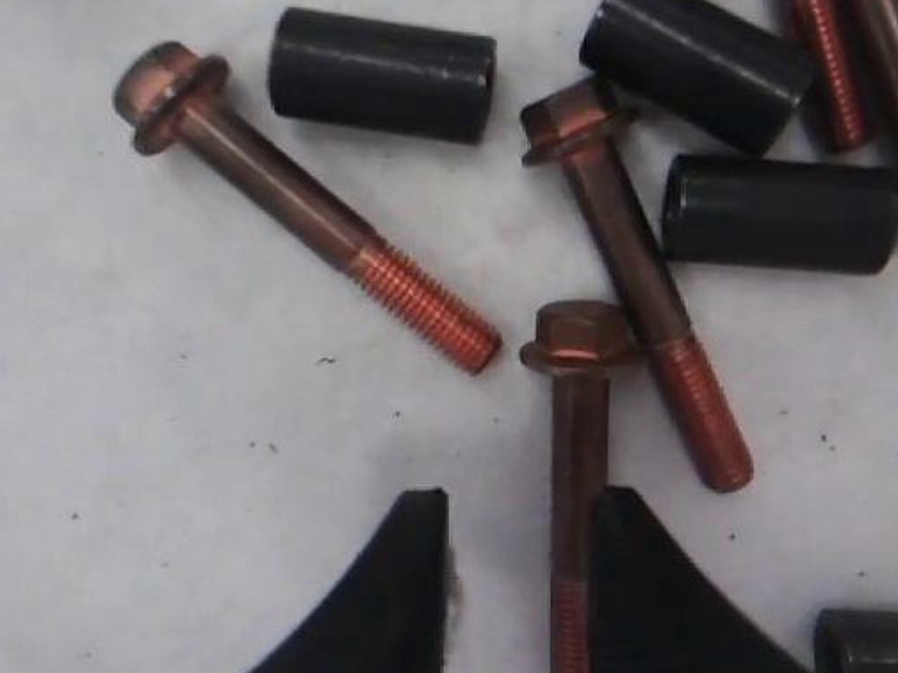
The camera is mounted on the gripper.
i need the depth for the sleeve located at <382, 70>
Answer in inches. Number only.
5.4
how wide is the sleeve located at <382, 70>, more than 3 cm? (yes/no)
no
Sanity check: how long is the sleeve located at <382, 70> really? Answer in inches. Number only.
1.4
